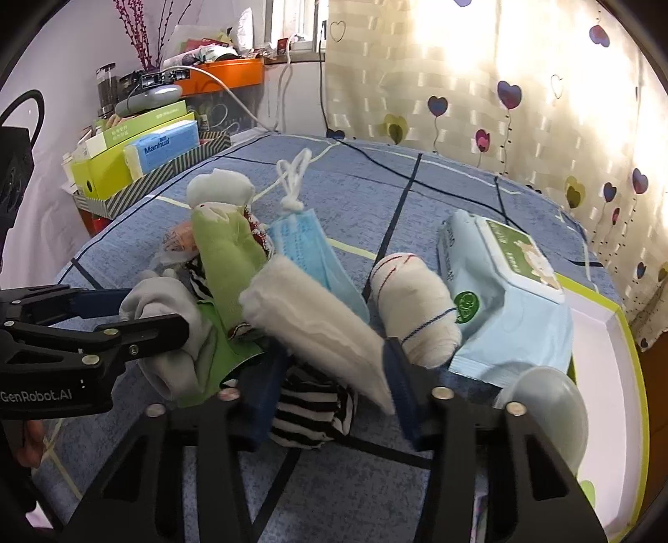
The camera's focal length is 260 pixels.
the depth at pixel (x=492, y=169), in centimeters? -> The camera is 44.6 centimeters from pixel (x=492, y=169).
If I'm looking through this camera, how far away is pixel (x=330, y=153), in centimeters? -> About 42.7 centimeters from the camera.
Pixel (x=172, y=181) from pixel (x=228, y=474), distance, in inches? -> ~16.7 inches
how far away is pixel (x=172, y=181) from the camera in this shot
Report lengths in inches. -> It's roughly 13.1 inches from the lens.
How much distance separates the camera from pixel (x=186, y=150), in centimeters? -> That's 37.6 centimeters.
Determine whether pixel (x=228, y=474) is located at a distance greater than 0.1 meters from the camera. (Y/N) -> N
